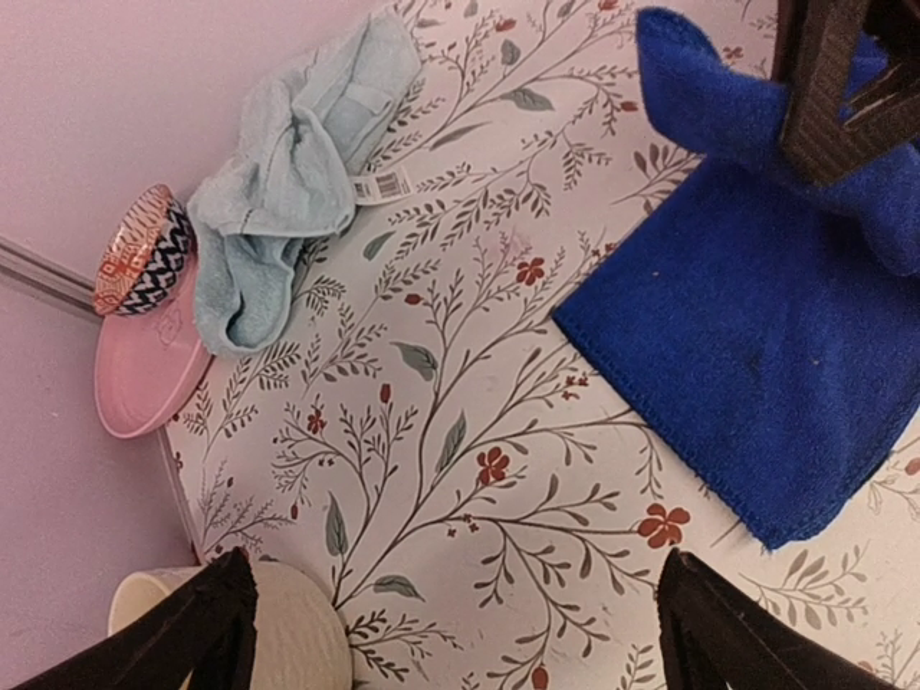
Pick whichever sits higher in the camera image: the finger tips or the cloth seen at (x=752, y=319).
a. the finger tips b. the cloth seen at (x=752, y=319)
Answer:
b. the cloth seen at (x=752, y=319)
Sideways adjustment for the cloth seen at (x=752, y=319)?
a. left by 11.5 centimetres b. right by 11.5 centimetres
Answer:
b. right by 11.5 centimetres
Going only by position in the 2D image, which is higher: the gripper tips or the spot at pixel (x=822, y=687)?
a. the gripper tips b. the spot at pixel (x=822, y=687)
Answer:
a. the gripper tips
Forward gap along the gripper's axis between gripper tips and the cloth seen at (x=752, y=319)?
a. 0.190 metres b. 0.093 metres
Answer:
b. 0.093 metres
